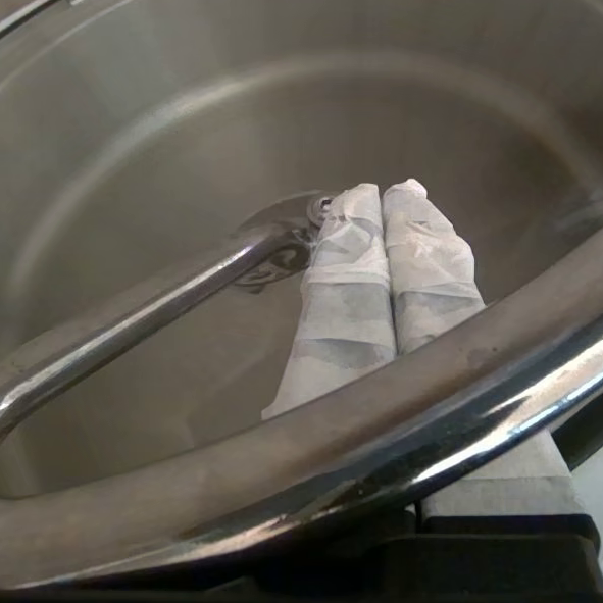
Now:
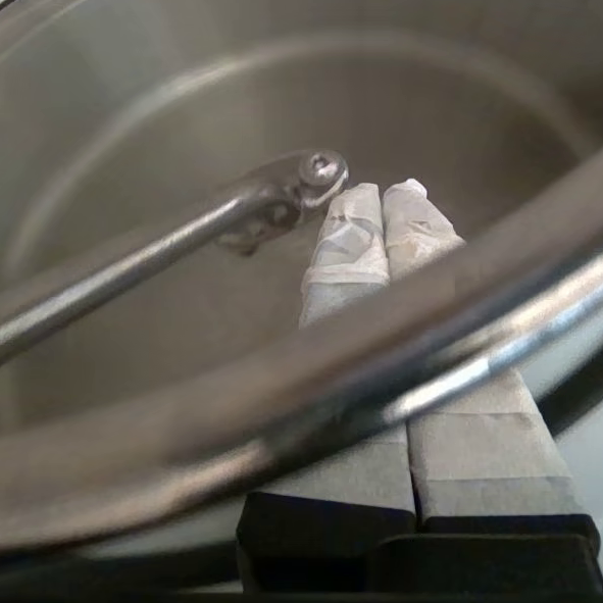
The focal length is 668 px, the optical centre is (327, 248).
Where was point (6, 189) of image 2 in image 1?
[9, 209]
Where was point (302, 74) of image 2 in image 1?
[304, 95]
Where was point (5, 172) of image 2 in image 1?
[8, 193]
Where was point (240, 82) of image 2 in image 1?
[242, 102]
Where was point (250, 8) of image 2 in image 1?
[252, 30]
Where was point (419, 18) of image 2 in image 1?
[420, 40]
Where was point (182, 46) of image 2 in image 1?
[184, 67]
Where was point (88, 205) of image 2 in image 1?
[90, 225]
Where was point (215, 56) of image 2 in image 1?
[217, 77]
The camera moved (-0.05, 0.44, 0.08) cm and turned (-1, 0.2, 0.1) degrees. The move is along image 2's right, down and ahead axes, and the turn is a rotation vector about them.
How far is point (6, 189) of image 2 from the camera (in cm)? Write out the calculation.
In image 1: (9, 209)
Lens distortion: small
With the camera's turn undone = (9, 209) rotated by (1, -0.2, -0.1) degrees = (6, 198)
Shift in y = 198 - 189 = 9 px, too small to triangulate
Estimated depth ~ 31.6 cm
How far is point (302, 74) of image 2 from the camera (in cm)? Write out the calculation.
In image 1: (304, 95)
Lens distortion: small
With the camera's turn undone = (304, 95) rotated by (1, -0.2, -0.1) degrees = (301, 83)
Shift in y = 83 - 74 = 9 px, too small to triangulate
Estimated depth ~ 36.8 cm
